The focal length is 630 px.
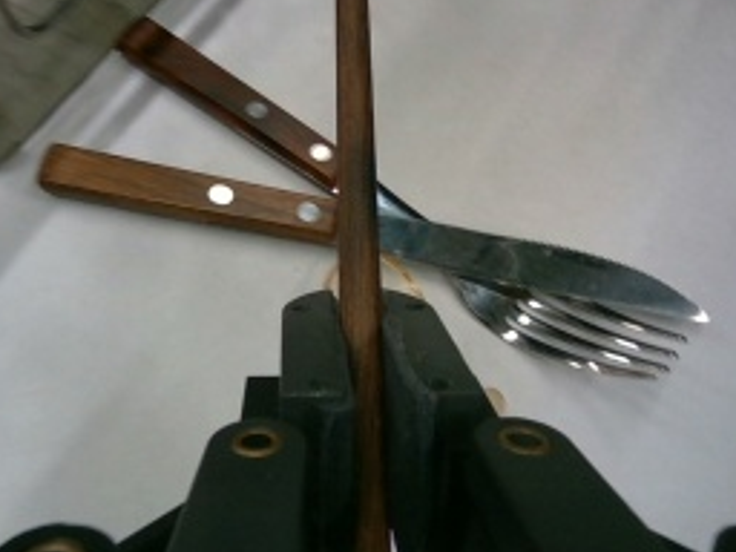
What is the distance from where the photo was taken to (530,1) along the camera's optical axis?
0.798 ft

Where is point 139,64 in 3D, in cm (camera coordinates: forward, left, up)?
(21.4, 8.0, 7.4)

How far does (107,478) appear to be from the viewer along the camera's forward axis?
16.2 cm

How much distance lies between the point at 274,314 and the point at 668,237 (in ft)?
0.409

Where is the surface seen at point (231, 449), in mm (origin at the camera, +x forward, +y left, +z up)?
(69, 16, -20)

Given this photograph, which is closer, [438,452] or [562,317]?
[438,452]

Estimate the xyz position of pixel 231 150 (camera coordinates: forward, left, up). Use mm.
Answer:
(208, 46, 42)

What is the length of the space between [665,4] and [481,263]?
0.136m

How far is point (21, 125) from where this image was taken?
19.5cm

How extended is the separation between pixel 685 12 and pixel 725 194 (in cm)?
7.8

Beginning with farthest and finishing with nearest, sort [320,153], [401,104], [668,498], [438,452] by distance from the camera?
[401,104], [320,153], [668,498], [438,452]

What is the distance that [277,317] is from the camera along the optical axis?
18.4 cm

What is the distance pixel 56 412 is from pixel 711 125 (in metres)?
0.229

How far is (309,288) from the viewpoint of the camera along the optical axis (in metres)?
0.189

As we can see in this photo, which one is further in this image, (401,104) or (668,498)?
(401,104)

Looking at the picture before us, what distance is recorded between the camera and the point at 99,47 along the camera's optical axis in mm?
210

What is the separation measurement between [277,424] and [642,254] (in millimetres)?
161

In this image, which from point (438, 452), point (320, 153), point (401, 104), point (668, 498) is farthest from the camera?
point (401, 104)

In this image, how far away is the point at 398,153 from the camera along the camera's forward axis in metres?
0.211

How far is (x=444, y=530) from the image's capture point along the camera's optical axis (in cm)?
7.6

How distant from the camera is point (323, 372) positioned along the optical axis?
0.083 metres
